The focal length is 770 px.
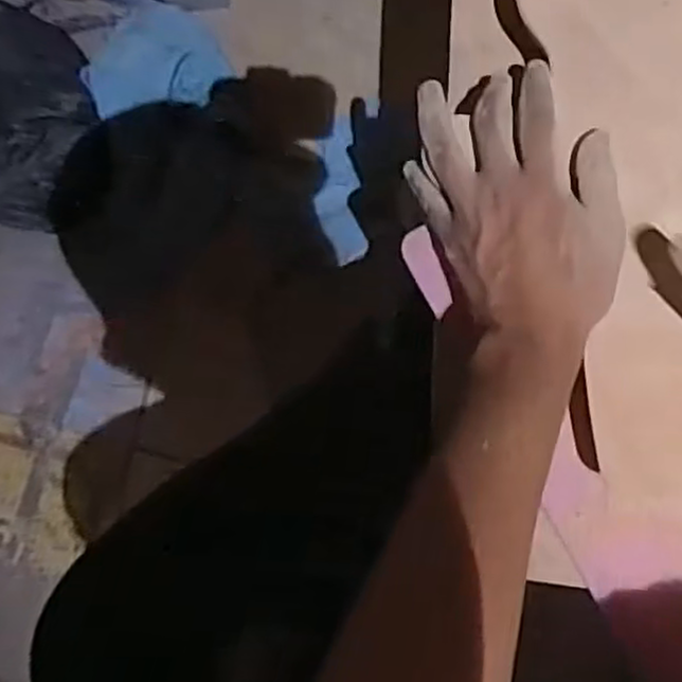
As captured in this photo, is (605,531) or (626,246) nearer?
(626,246)

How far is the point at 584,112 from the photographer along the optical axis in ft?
1.345

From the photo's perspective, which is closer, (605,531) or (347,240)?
(605,531)

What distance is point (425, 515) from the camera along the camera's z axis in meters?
0.342

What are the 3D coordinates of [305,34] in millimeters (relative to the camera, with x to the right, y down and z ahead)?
(-43, -384, 941)

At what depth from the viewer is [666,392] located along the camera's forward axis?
41.8cm

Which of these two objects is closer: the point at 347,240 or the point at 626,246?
the point at 626,246

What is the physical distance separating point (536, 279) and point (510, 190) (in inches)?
2.12

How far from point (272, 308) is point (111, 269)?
21.7 cm

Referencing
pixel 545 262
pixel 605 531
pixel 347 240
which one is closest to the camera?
pixel 545 262

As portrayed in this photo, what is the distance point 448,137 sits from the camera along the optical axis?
0.428 metres

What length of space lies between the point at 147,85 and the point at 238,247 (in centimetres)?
22.2

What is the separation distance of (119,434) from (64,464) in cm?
7.7

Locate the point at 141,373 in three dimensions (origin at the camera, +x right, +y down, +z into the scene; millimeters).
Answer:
(-248, 32, 1105)

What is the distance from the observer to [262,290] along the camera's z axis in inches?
40.42

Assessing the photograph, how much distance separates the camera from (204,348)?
1.073m

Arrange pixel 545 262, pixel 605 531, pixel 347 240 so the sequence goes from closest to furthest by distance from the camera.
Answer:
pixel 545 262
pixel 605 531
pixel 347 240

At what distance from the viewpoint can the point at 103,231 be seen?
1059 millimetres

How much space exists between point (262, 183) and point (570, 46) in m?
0.618

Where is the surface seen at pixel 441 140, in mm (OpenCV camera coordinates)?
(57, -116, 428)

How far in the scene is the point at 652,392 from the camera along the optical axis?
16.58 inches

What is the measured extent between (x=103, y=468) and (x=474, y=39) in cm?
82.6

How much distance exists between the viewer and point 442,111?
431 millimetres
